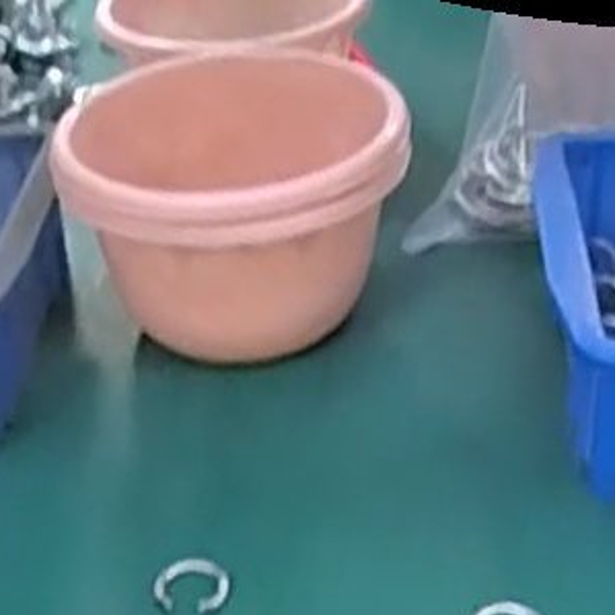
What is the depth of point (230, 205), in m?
0.524
